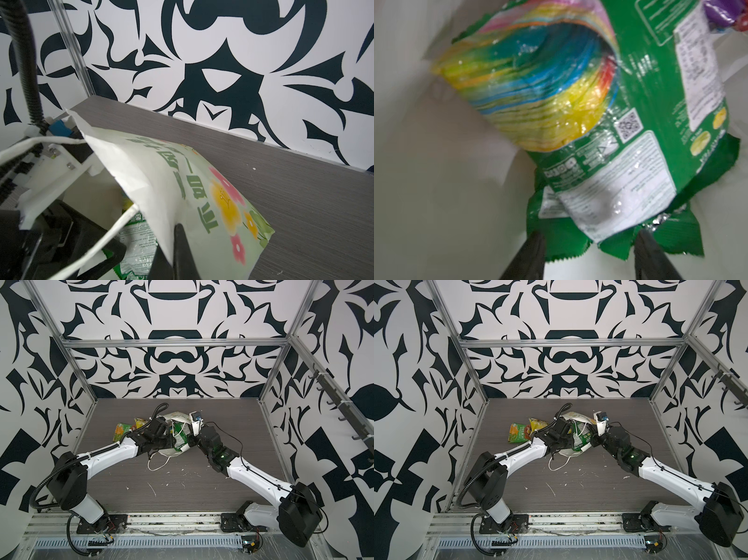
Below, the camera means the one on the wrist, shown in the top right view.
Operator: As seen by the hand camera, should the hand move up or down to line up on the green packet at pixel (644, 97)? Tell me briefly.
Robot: Shift up, then it points at the green packet at pixel (644, 97).
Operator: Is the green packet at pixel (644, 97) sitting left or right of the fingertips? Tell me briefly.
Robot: Should be right.
